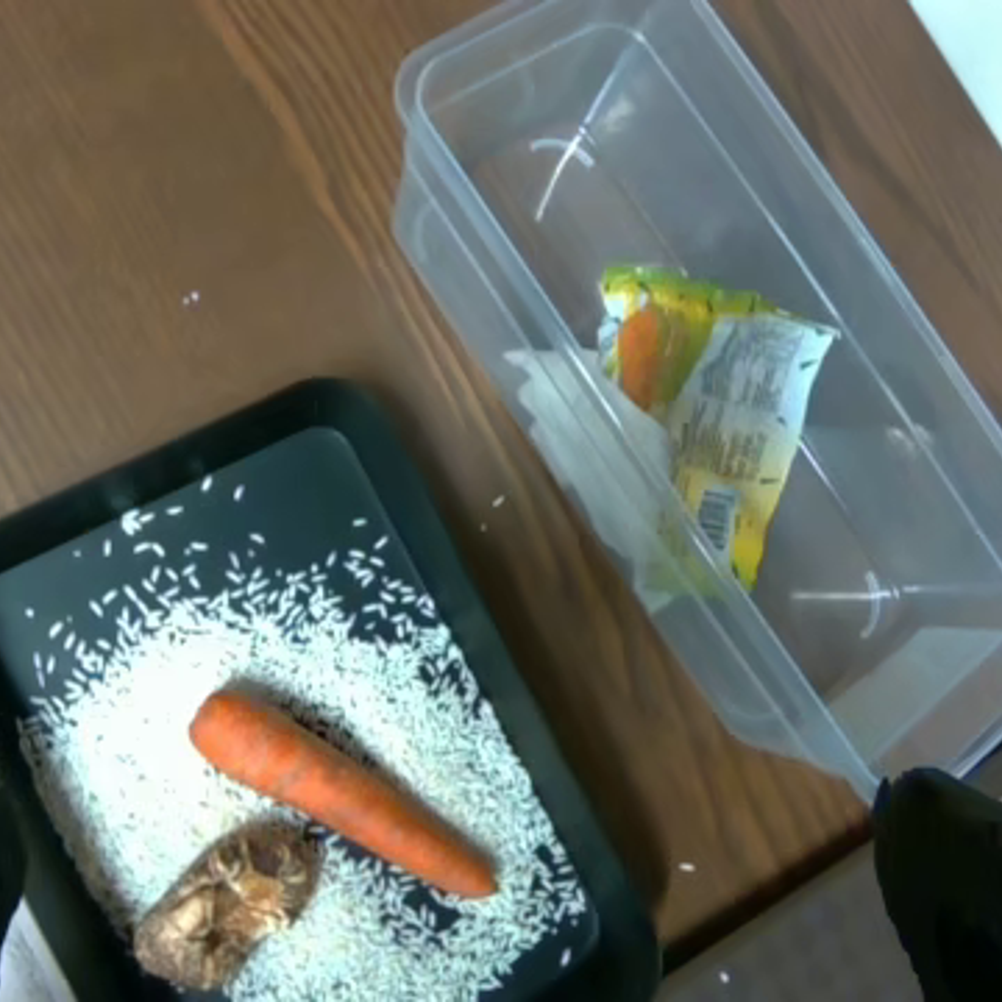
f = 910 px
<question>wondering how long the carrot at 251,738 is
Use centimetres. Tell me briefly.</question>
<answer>About 13.2 cm, I think.</answer>
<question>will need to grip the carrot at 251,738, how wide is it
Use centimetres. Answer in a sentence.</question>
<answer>I'd put it at 2.5 cm.</answer>
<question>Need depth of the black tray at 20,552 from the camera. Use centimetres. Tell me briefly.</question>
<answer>Estimated at 34.4 cm.</answer>
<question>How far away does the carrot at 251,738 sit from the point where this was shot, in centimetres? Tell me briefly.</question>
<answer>33.2 cm from the camera.</answer>
